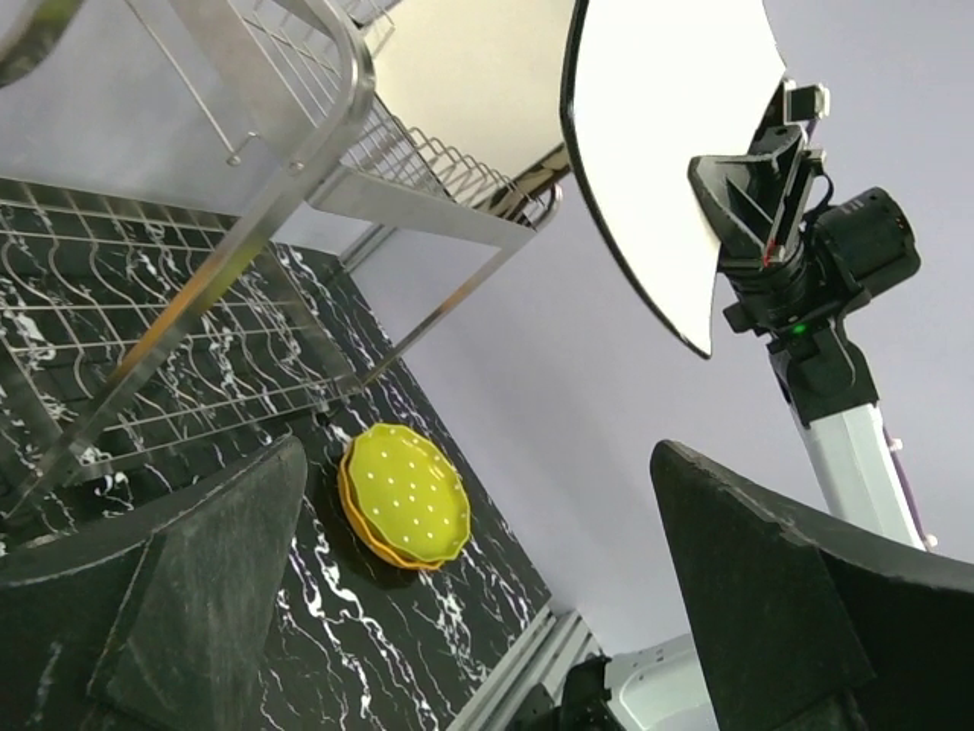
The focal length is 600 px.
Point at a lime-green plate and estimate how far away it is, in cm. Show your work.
Location: (411, 495)
Endpoints: (362, 435), (458, 553)
Size in pixels = √((458 − 362)² + (553 − 435)²) = 152 px
True size ≈ 19.4 cm
Distance from the camera = focal length × true size / size in pixels = 600 × 19.4 / 152 = 76.6 cm
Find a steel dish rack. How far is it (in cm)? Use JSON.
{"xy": [312, 125], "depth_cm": 30.4}
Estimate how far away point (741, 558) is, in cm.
9.8
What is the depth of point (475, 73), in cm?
55.9
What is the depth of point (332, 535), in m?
0.660
